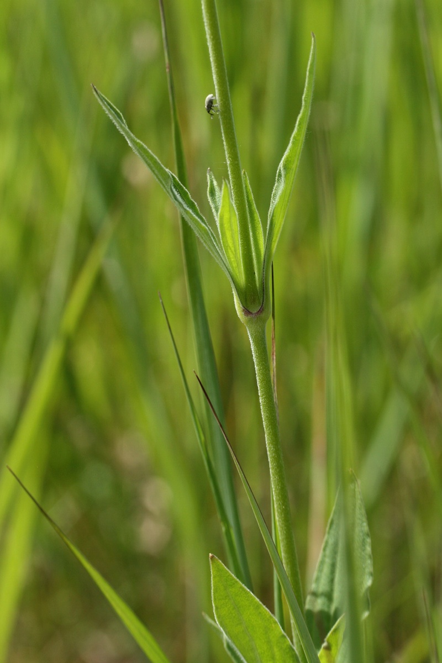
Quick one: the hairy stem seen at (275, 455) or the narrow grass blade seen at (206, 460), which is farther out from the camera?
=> The narrow grass blade
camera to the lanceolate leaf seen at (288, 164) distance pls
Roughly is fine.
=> 210 millimeters
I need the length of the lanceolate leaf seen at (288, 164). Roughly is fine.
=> 52 millimeters
